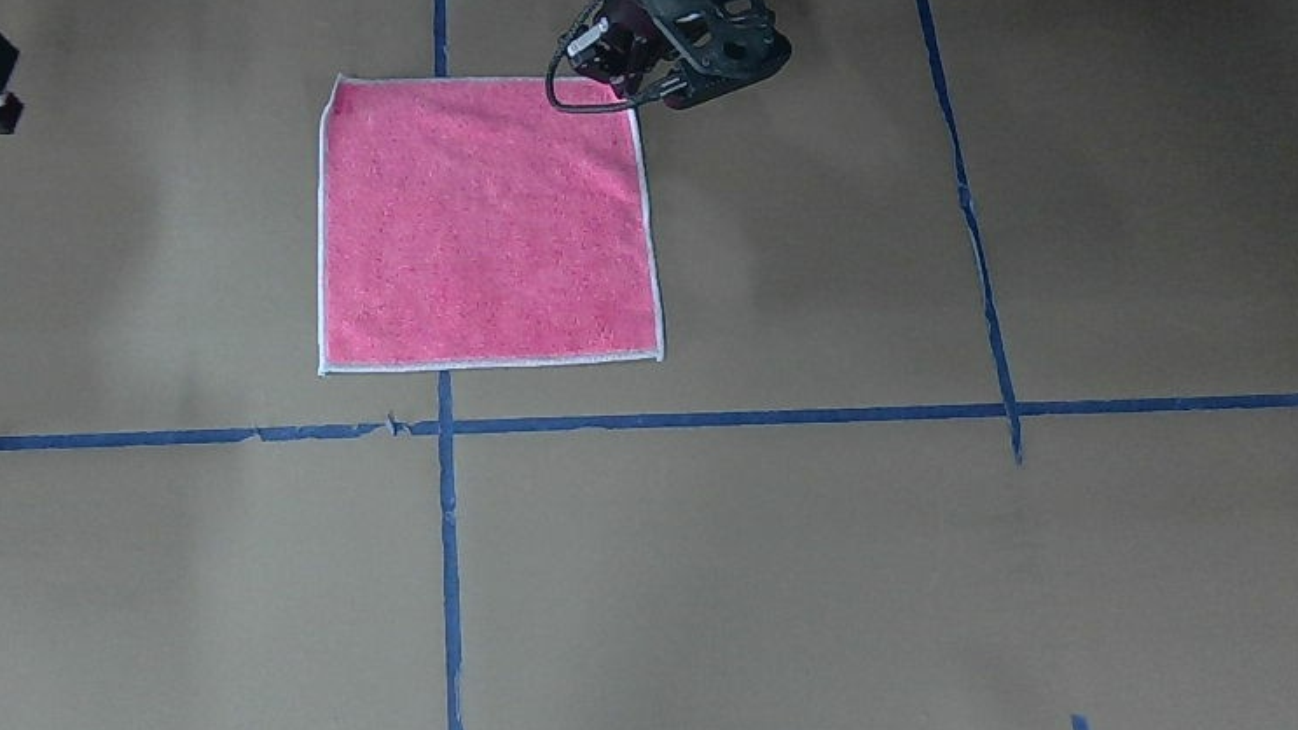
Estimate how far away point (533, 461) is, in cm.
82.8
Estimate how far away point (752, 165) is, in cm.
93.2
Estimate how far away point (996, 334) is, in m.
0.884
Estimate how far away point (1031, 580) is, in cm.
81.0
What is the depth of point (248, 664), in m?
0.767
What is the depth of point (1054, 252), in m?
0.915
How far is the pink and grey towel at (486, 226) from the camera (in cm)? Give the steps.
Edges: (318, 226), (654, 226)
Real span ≈ 24.9 cm
Span in pixels = 654 − 318 = 336 px
Focal length ≈ 1210 px
Distance from the camera = focal length × real span ÷ span in pixels = 1210 × 24.9 ÷ 336 = 89.7 cm
